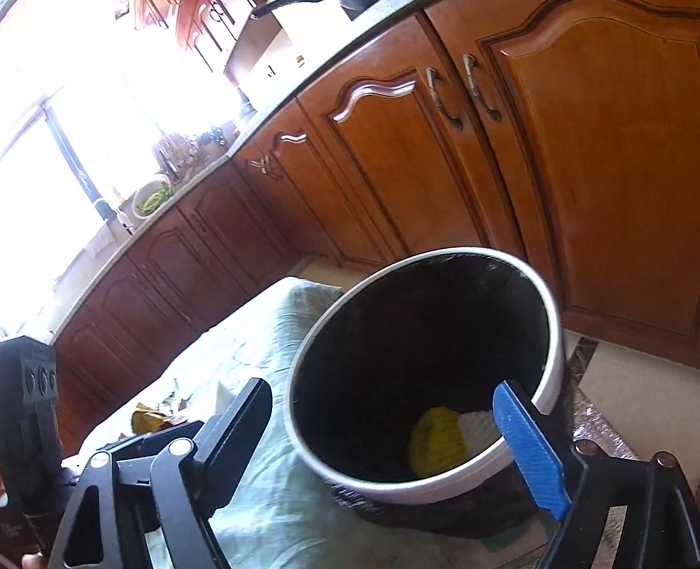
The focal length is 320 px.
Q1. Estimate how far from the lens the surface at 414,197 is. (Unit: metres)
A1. 0.70 m

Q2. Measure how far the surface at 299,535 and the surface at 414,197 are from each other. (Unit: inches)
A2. 26 in

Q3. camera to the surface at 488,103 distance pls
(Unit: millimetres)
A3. 384 mm

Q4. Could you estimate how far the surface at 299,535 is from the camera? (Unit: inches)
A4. 7 in

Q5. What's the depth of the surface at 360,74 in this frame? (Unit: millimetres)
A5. 512 mm

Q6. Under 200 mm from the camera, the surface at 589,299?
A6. no

